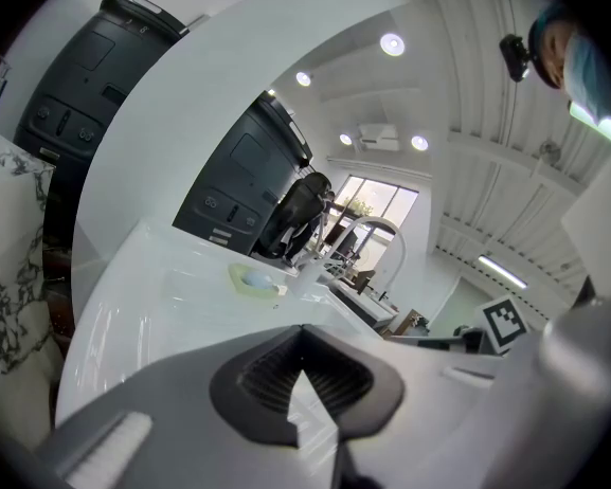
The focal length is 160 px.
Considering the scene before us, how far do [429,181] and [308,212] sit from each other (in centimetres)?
526.2

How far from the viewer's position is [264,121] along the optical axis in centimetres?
54.5

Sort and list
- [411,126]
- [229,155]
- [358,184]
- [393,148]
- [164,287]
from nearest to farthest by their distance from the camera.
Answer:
[164,287] < [229,155] < [411,126] < [393,148] < [358,184]

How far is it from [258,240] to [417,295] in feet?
14.87

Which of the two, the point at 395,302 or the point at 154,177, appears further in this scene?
the point at 395,302

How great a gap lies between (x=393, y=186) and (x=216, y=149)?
20.900ft

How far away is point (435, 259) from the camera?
3.88m

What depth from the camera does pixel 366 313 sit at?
1100 millimetres

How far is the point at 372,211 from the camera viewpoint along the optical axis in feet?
18.26

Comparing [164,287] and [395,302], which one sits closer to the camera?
[164,287]

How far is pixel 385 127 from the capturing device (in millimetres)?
4120

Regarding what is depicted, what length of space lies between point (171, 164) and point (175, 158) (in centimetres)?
1.5

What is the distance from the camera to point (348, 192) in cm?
631.7

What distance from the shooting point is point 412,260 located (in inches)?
165.57

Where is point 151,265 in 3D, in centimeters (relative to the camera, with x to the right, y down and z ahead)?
(-23.0, 2.9, 18.0)

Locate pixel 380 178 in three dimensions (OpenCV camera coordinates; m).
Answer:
(2.862, -2.517, 5.589)

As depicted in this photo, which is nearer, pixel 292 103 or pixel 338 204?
pixel 292 103

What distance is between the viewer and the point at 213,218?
0.60 meters

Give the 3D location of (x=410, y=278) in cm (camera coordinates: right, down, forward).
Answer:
(297.9, 95.2, 406.1)

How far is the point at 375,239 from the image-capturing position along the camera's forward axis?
522.3 centimetres

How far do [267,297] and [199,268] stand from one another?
0.561 feet

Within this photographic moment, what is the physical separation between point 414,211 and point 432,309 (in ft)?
9.93

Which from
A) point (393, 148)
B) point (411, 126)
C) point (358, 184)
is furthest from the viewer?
point (358, 184)
